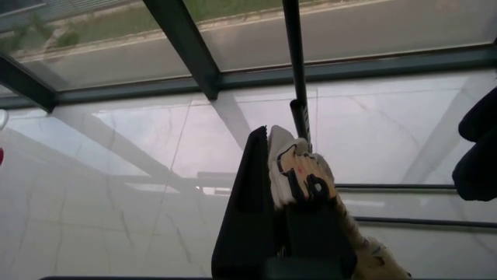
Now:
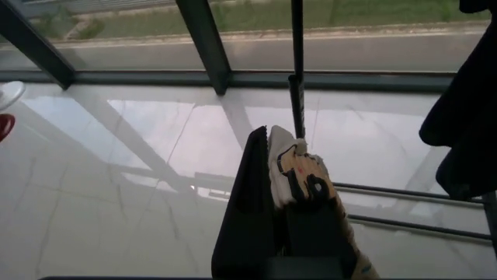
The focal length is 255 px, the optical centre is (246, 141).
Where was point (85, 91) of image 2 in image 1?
[70, 111]
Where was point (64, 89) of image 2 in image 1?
[49, 112]
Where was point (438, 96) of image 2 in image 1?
[444, 75]
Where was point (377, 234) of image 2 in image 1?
[395, 234]
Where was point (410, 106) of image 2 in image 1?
[416, 89]
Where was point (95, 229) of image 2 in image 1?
[104, 259]
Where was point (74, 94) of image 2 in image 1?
[60, 116]
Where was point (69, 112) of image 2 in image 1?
[58, 135]
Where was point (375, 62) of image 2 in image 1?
[373, 46]
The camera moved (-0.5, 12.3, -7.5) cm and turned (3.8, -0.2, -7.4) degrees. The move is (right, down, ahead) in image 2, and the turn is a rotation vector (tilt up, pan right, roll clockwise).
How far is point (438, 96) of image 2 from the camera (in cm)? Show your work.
In image 1: (444, 75)
Lens distortion: small
Without the rotation = (444, 75) rotated by (-3.8, 0.2, 7.4) degrees = (449, 118)
Shift in y = 118 - 96 = 22 px
Pixels from centre = 118 - 141 = -23 px
Depth = (focal length * move down - pixels from centre * move ahead) / shift = (255 * 12.3 - (-23) * (-7.5)) / 22 = (3136.5 - 172.5) / 22 = 2964 / 22 = 134.7 cm
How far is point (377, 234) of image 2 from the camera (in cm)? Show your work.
In image 1: (395, 234)
Lens distortion: small
Without the rotation = (395, 234) rotated by (-3.8, 0.2, 7.4) degrees = (386, 273)
Shift in y = 273 - 234 = 39 px
Pixels from centre = 273 - 141 = 132 px
Depth = (focal length * move down - pixels from centre * move ahead) / shift = (255 * 12.3 - 132 * (-7.5)) / 39 = (3136.5 - (-990)) / 39 = 4126.5 / 39 = 105.8 cm
